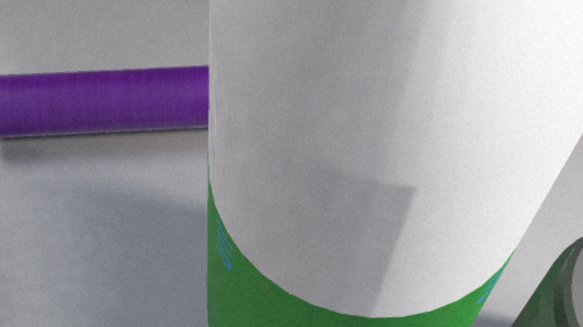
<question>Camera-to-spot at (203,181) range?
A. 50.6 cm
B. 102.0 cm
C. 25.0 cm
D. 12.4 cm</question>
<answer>A</answer>
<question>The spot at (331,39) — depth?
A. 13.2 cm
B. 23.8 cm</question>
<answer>B</answer>
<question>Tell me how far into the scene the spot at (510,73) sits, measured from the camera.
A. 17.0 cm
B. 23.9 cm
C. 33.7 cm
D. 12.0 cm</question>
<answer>B</answer>
